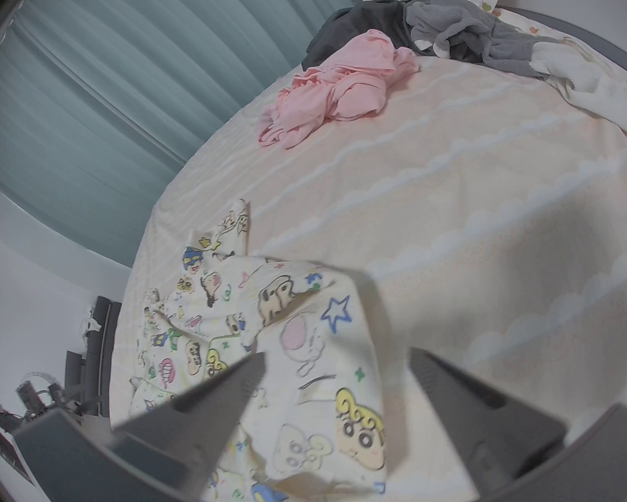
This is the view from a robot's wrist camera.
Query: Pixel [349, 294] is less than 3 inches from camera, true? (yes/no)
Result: no
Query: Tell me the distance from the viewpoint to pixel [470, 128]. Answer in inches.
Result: It's 5.8 inches away.
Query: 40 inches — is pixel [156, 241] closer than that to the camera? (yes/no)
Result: yes
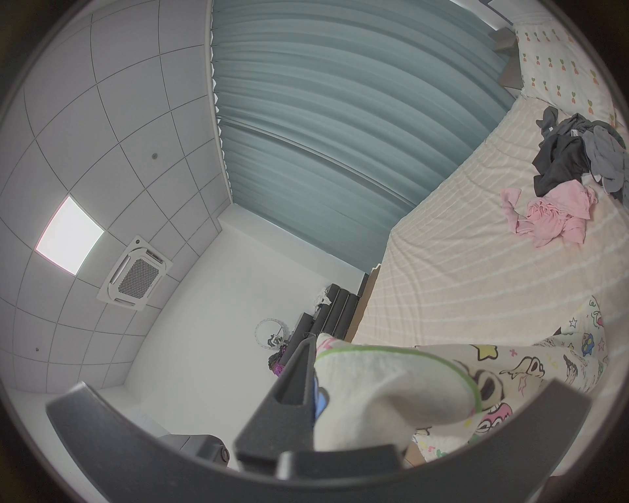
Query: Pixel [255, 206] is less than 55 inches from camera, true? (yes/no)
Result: no
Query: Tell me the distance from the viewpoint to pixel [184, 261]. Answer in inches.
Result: It's 97.6 inches away.
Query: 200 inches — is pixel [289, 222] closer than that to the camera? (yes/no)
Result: yes
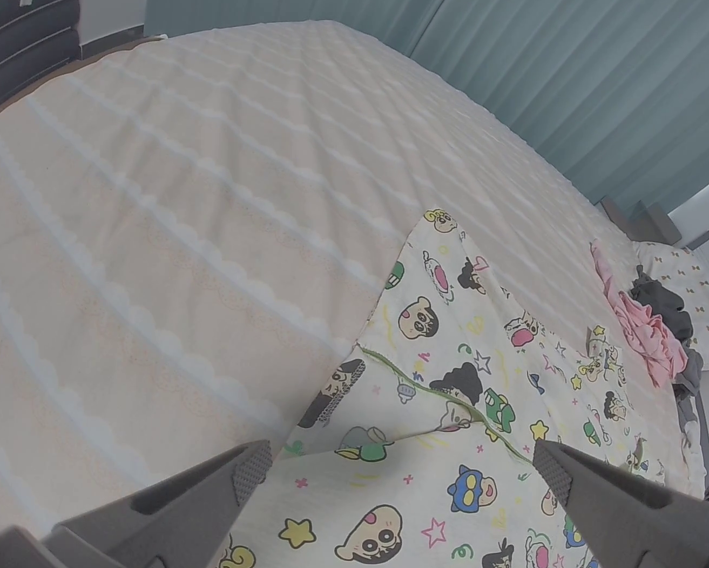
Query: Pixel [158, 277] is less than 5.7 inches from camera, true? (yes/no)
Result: no
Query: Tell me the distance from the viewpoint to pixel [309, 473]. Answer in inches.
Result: It's 6.5 inches away.
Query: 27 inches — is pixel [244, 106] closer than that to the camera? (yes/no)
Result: yes
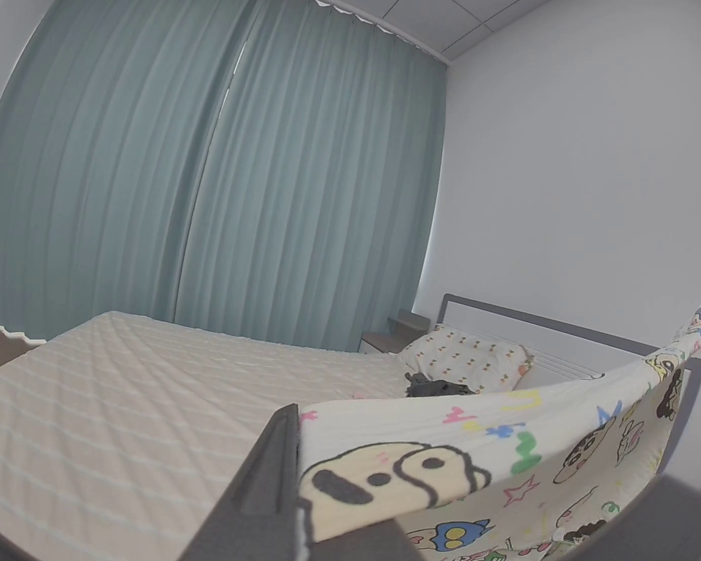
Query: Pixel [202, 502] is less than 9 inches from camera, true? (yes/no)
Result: no
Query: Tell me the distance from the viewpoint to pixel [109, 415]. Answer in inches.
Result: It's 16.5 inches away.
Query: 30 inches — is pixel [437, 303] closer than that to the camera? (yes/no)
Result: no
